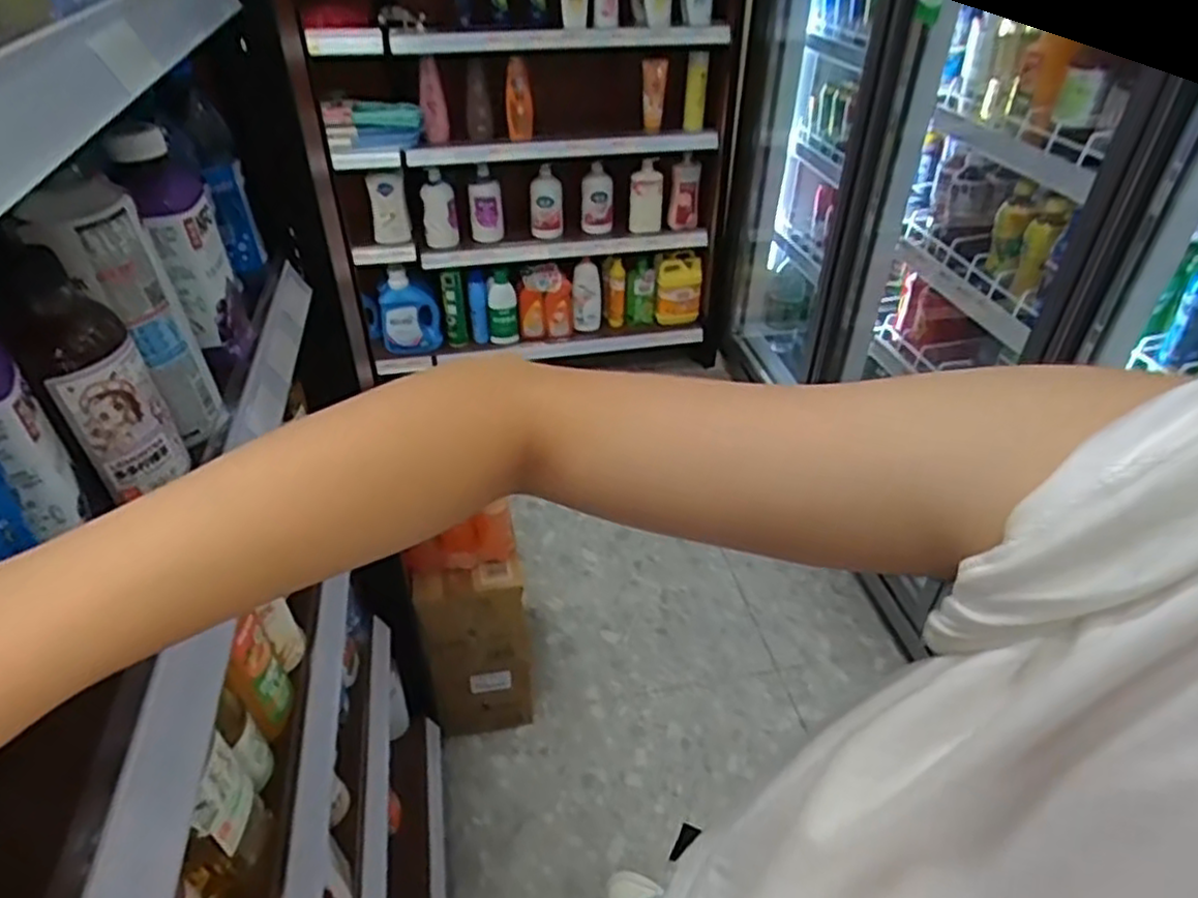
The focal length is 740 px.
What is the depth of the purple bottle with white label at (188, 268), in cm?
56.9
